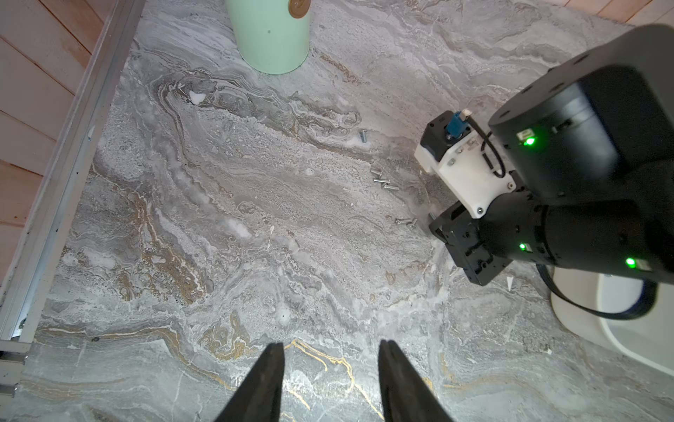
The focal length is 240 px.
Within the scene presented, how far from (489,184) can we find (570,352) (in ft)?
0.902

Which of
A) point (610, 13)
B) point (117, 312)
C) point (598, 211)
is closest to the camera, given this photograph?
point (598, 211)

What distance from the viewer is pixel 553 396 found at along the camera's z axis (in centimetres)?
29.7

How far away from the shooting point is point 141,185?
290 mm

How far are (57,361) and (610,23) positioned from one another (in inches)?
37.17

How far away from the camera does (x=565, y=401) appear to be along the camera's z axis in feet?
0.975

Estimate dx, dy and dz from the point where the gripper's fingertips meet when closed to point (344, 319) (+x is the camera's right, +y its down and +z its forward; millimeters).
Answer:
(17, 67, 190)

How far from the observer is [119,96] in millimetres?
308

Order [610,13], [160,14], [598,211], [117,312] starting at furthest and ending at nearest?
[610,13] > [160,14] > [117,312] > [598,211]

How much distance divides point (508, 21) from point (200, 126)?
0.527 metres

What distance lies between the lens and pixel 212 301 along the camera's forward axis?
0.899 ft

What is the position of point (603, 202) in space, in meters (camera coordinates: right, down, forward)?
(0.152, -0.007, 0.131)

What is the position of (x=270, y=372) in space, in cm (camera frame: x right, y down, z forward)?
(-1.9, 4.7, 7.5)

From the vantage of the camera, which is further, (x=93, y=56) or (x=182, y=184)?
(x=93, y=56)

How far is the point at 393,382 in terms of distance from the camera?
0.074 m

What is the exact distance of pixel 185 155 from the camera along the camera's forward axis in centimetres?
30.3

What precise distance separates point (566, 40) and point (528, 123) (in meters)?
0.482

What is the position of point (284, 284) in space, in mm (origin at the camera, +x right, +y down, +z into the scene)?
(-57, 77, 286)

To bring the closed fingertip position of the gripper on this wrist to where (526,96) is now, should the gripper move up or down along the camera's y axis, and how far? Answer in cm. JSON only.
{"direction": "up", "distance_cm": 11.6}

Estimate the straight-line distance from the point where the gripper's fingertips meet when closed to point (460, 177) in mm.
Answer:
189

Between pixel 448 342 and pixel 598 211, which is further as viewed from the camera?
pixel 448 342

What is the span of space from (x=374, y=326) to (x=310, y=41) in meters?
0.385

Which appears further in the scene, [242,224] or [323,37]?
[323,37]

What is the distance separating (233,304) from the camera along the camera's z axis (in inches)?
10.87

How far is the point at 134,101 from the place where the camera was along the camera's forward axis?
1.012ft

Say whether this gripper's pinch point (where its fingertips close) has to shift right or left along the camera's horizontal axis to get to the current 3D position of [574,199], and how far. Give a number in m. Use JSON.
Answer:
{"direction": "right", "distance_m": 0.137}

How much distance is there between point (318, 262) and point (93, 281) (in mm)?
253
